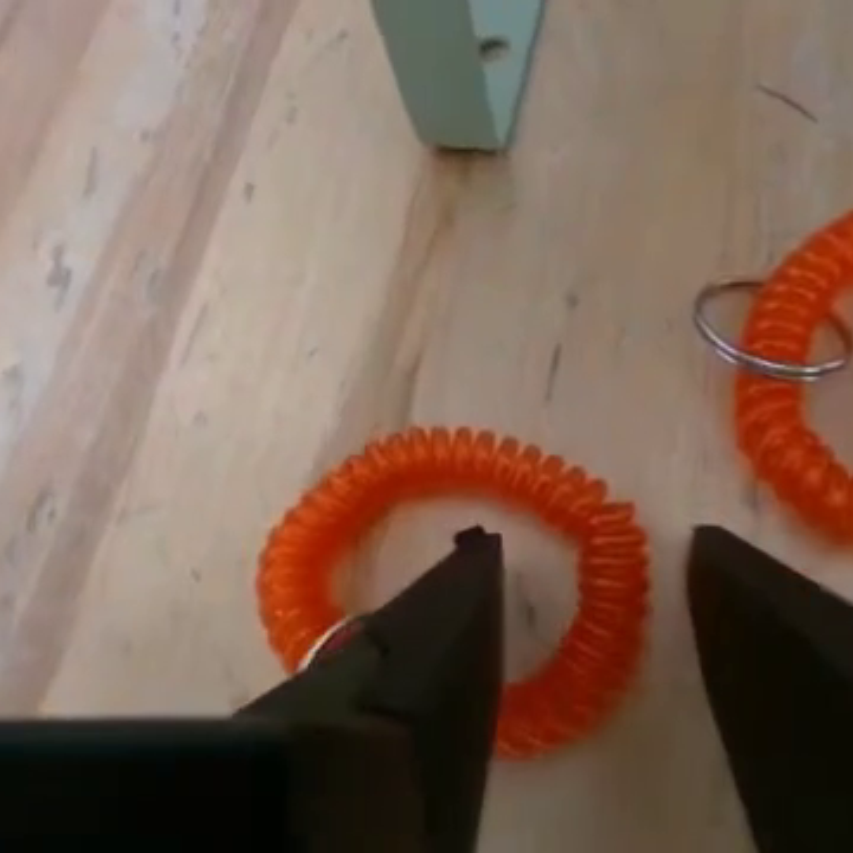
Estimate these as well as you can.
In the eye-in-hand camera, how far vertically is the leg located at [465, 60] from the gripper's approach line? 6.8cm up
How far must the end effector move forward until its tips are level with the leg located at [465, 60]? about 3.4cm
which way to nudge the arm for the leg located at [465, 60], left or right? left
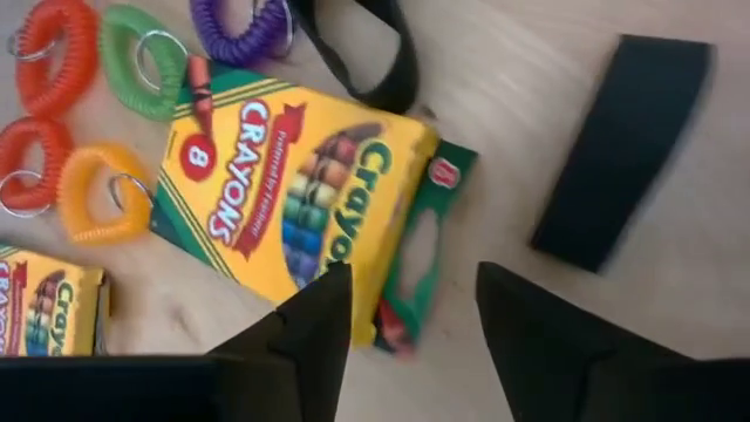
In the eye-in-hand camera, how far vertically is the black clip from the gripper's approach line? 3.6cm up
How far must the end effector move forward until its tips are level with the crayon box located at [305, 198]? about 2.7cm
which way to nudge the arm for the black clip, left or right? right
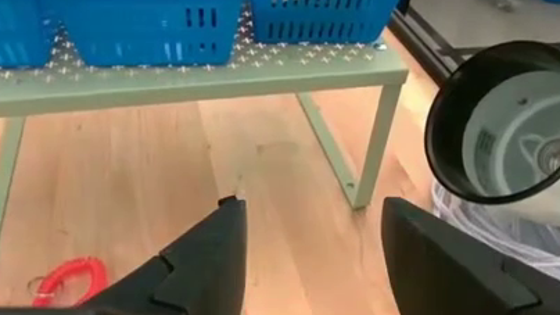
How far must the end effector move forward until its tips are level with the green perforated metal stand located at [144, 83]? about 16.6cm
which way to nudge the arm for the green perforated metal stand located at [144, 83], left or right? left
